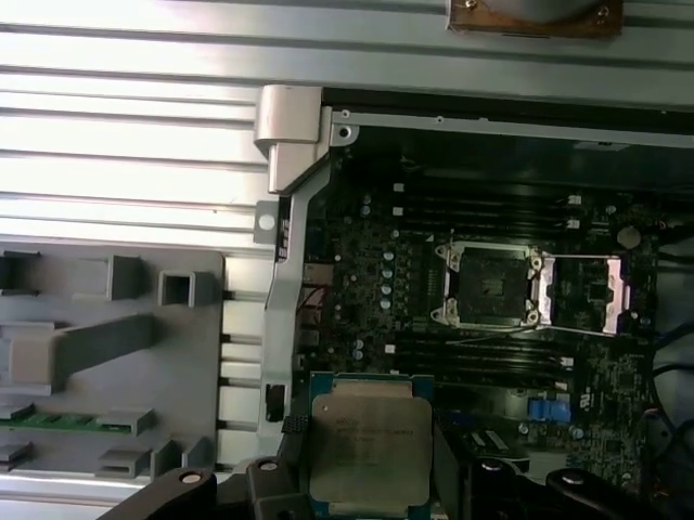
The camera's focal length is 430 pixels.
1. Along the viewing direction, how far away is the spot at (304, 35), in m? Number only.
0.402
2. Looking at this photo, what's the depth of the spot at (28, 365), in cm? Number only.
25.1
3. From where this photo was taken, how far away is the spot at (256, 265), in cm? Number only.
39.8
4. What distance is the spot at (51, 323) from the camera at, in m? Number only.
0.381
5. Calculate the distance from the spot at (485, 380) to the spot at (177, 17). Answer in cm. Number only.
43.8
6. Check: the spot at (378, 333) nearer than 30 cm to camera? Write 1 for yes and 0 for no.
0
